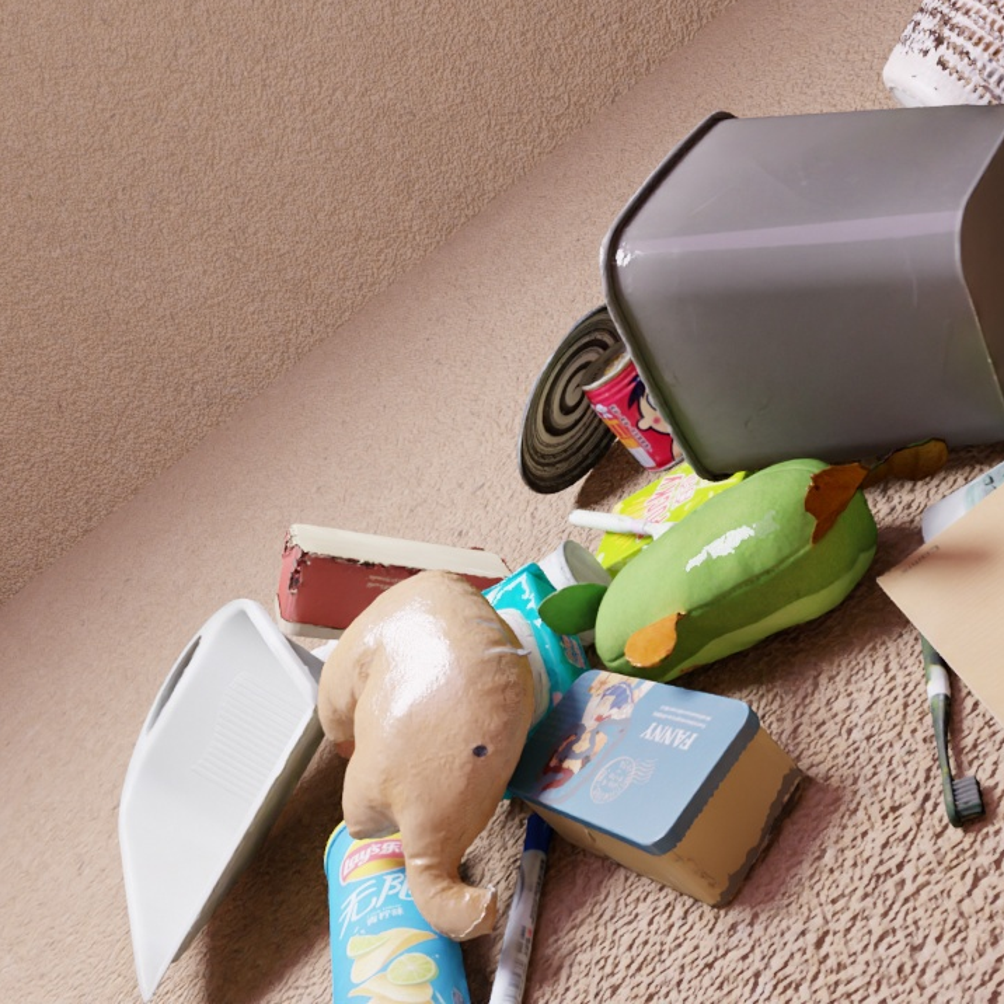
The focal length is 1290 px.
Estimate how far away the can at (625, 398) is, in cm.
103.7
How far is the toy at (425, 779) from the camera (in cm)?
70.9
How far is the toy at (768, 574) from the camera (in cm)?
73.3
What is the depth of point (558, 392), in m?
1.07
